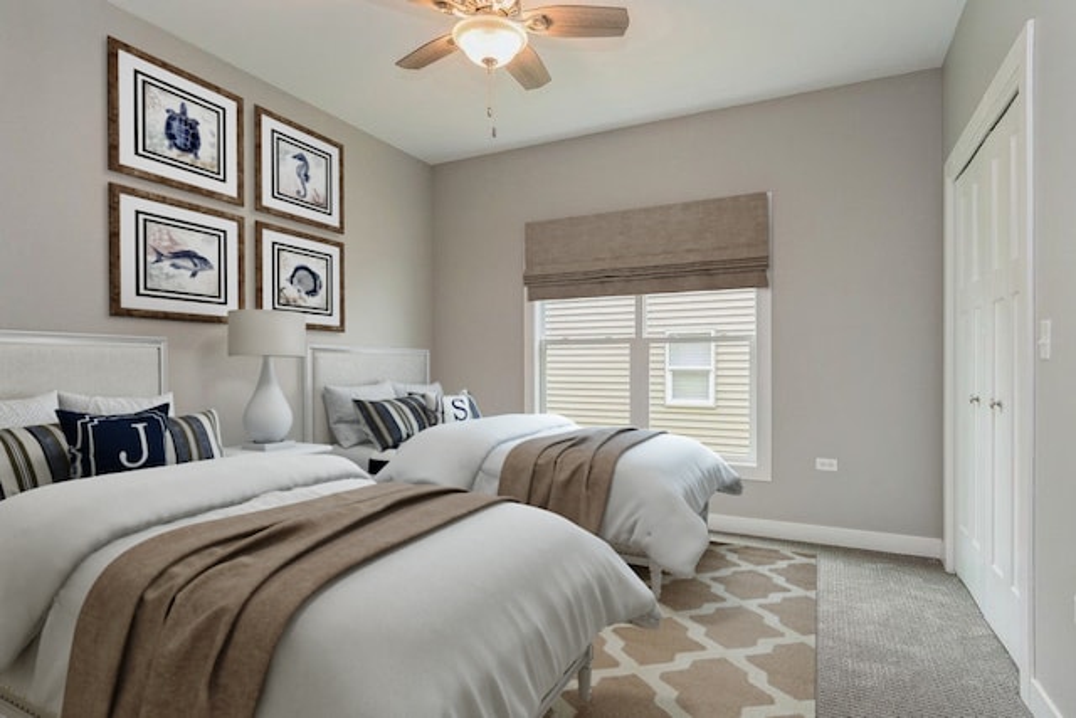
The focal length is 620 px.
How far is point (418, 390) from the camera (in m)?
4.426
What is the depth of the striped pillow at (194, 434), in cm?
255.5
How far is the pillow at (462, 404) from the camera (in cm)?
420.7
